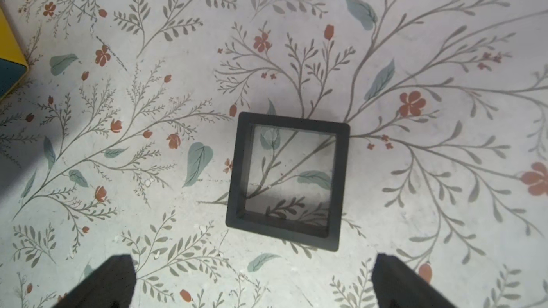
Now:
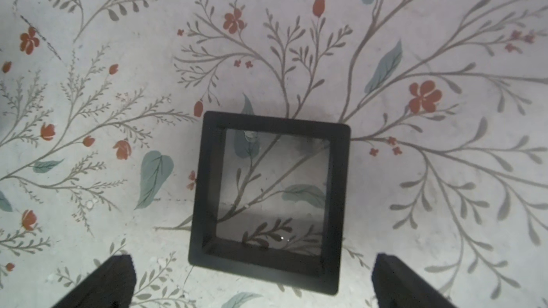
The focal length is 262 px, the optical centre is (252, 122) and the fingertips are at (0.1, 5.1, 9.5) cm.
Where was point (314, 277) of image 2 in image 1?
[321, 238]
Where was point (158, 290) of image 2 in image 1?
[199, 250]
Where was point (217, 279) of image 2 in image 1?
[246, 242]
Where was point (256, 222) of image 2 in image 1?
[276, 199]
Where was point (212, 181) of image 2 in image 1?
[244, 167]
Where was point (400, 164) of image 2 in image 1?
[391, 156]
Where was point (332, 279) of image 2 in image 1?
[334, 239]
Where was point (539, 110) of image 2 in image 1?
[504, 116]
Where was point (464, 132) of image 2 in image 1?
[443, 132]
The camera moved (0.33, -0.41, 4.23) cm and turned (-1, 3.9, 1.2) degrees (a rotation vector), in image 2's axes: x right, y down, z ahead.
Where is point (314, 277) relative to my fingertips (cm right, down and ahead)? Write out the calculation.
In image 1: (321, 238)
Lens distortion: small
With the camera's turn undone = (321, 238) rotated by (1, -3.9, -1.2) degrees = (304, 230)
Shift in y = 230 − 277 = -47 px
Pixels from centre = 230 − 122 = 108 px
Depth = (focal length × move down − pixels from centre × move ahead) / shift = (262 × (-0.41) − 108 × 4.23) / (-47) = (-107.42 − 456.84) / (-47) = -564.26 / (-47) = 12.0 cm
Right of the camera ≈ 2.8 cm
Down from the camera ≈ 6.6 cm
From the fingertips = (right, down, depth) − fingertips = (2.8, 6.6, 12.0) − (0.1, 5.1, 9.5) = (2.7, 1.5, 2.5) cm
Would the fingertips close on that exact spot? no
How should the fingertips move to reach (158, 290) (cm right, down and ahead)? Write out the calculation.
In image 1: (199, 250)
Lens distortion: small
With the camera's turn undone = (199, 250) rotated by (1, -3.9, -1.2) degrees = (183, 248)
Shift in y = 248 − 290 = -42 px
Pixels from centre = 248 − 122 = 126 px
Depth = (focal length × move down − pixels from centre × move ahead) / shift = (262 × (-0.41) − 126 × 4.23) / (-42) = (-107.42 − 532.98) / (-42) = -640.4 / (-42) = 15.2 cm
Right of the camera ≈ -5.5 cm
Down from the camera ≈ 9.1 cm
From the fingertips = (right, down, depth) − fingertips = (-5.5, 9.1, 15.2) − (0.1, 5.1, 9.5) = (-5.6, 4.0, 5.7) cm
Would the fingertips close on that exact spot? no
